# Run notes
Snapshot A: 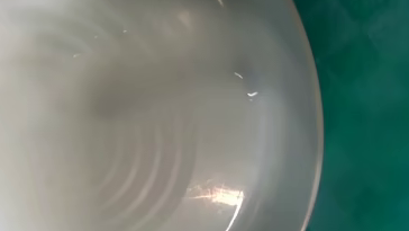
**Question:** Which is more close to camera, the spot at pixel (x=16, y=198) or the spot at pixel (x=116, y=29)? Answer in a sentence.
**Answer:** The spot at pixel (x=116, y=29) is nearer.

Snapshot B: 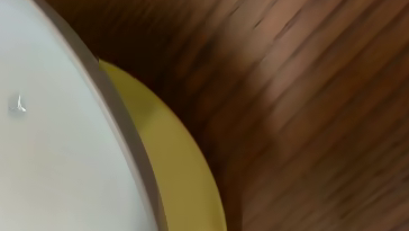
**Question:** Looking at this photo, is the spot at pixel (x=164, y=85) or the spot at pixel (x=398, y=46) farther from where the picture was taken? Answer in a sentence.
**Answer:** The spot at pixel (x=164, y=85) sits farther back.

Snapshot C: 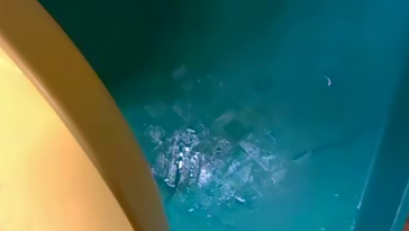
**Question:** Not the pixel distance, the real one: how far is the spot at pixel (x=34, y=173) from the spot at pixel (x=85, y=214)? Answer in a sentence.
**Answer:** The distance is about 2 centimeters.

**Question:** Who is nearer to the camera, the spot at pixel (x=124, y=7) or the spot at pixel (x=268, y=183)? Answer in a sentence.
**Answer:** I'd say the spot at pixel (x=124, y=7).

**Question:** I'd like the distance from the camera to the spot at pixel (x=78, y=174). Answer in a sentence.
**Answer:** The spot at pixel (x=78, y=174) sits about 9 centimeters away.

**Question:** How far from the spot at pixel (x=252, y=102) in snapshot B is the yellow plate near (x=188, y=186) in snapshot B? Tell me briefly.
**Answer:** Around 5 centimeters, point to point.

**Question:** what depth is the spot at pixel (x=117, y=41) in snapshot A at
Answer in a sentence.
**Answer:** I'd estimate 12 centimeters.

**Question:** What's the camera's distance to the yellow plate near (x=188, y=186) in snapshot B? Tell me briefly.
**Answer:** Close to 17 centimeters.

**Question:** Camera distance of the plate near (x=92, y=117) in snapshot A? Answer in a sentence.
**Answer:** It's 13 centimeters away.

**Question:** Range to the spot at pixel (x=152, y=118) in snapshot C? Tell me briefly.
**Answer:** Approximately 20 centimeters.

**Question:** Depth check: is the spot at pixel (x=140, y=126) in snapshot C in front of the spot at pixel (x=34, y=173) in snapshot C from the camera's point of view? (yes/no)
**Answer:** No.

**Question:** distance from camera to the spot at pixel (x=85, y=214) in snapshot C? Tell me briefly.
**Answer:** 10 centimeters from the camera.

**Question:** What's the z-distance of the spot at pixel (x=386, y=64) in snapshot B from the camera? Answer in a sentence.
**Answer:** I'd estimate 15 centimeters.

